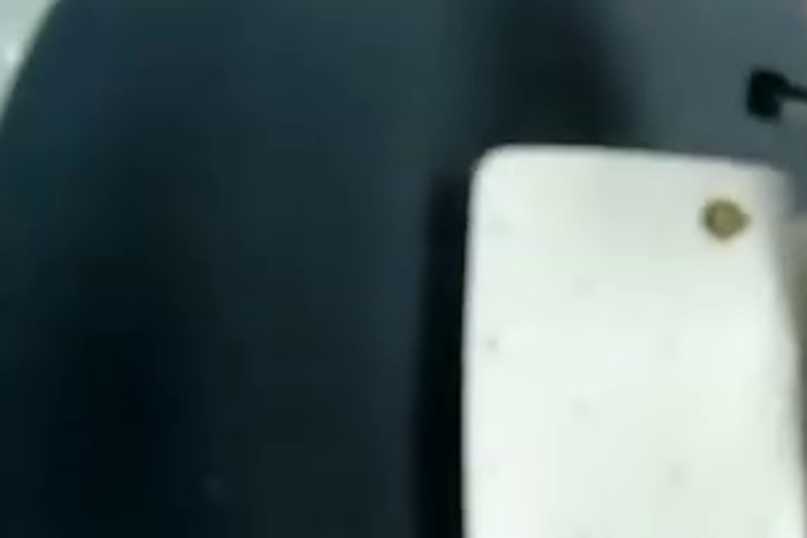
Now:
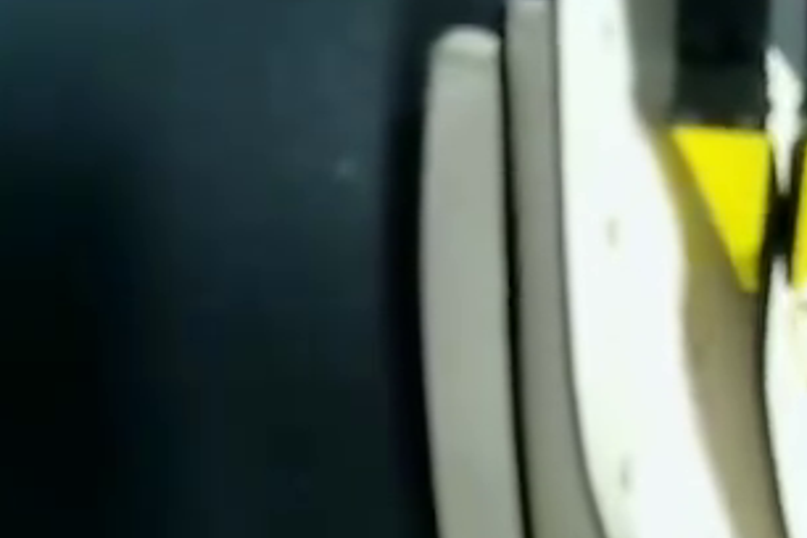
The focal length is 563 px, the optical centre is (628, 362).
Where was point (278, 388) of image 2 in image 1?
[387, 384]
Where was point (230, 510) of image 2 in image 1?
[353, 446]
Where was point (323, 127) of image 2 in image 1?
[418, 234]
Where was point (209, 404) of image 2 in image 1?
[348, 388]
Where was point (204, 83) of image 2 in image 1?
[345, 203]
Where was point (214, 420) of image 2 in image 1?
[350, 397]
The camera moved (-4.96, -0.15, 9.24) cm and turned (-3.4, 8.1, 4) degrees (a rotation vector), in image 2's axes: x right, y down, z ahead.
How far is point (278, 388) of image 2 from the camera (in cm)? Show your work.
In image 1: (387, 384)
Lens distortion: too large to triangulate
Estimated depth ≈ 10.8 cm
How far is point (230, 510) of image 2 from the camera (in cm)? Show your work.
In image 1: (353, 446)
Lens distortion: too large to triangulate
Estimated depth ≈ 9.5 cm
